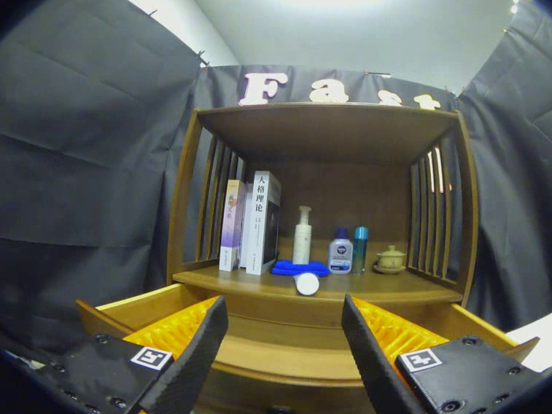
Q: How far apart, point to point, are point (317, 229) and point (272, 273), in centimetres?
A: 23.6
Q: So how far is point (168, 170) from point (360, 282), in centimetres?
A: 91.5
Q: what depth is point (468, 199) at
Report lengths in centimetres.
A: 32.4
Q: point (168, 170) or point (187, 104) nearer to camera
A: point (168, 170)
Q: Is the camera more than 80 cm away from point (272, 273)?
A: no
Q: Given 70 cm, is point (360, 282) nearer the camera than that?
A: yes
Q: which is nearer, point (374, 364) or point (317, 229)
A: point (374, 364)
Q: Please compute the straight-line distance between point (374, 364) and point (468, 199). Report lengths in centimetres.
A: 40.3
